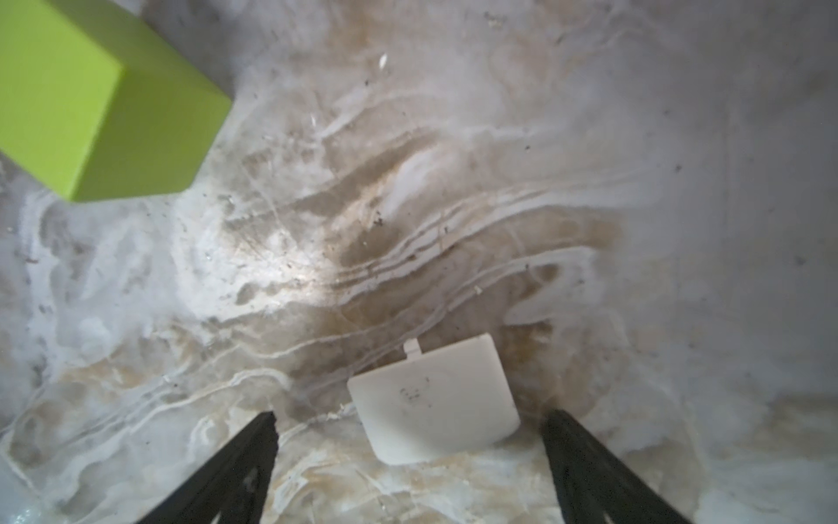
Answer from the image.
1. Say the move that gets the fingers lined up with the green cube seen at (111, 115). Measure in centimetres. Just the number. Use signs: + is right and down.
(-5.5, -8.5)
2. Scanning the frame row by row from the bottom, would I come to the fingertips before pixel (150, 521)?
no
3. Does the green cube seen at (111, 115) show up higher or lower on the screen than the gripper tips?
higher
